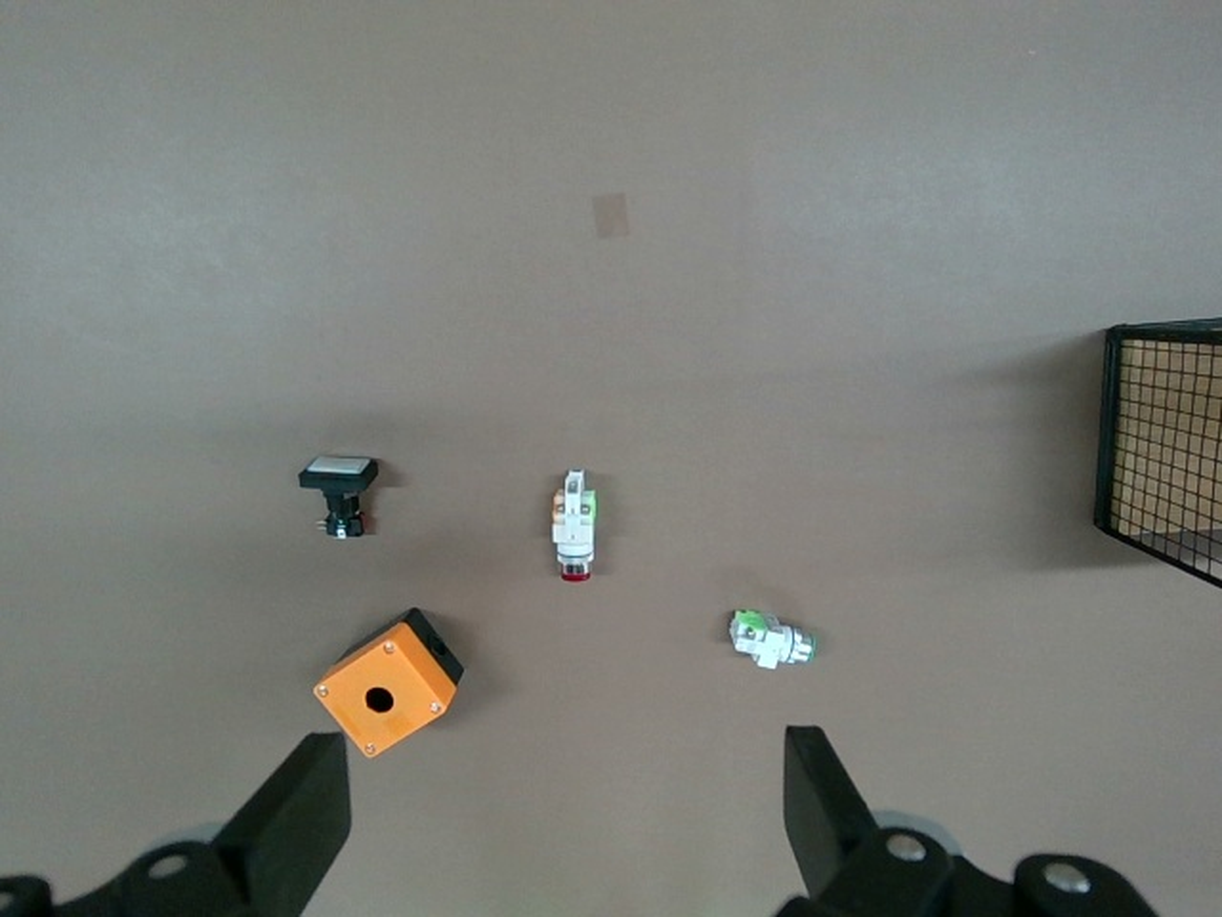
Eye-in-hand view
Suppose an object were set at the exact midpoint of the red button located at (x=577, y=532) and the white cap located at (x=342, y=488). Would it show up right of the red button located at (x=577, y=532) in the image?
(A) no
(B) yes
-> A
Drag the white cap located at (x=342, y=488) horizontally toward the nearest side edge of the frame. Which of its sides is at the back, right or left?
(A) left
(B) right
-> B
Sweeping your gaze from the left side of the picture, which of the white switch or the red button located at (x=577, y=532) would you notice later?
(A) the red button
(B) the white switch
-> B
